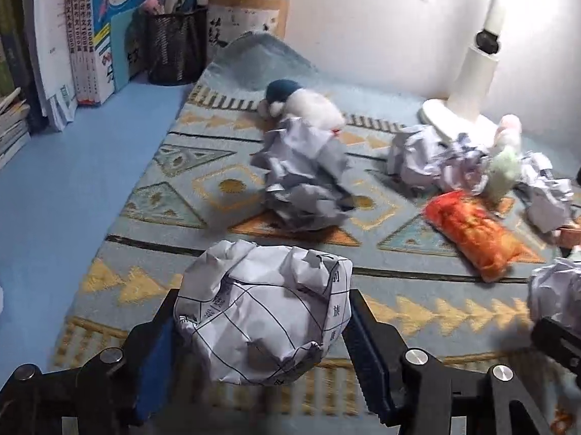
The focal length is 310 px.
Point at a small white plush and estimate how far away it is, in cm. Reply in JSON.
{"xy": [286, 97], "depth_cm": 26.3}
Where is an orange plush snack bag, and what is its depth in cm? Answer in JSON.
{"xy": [458, 216], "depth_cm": 19.5}
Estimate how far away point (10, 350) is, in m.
0.116
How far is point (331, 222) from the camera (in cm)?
18.9
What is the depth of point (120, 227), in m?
0.185
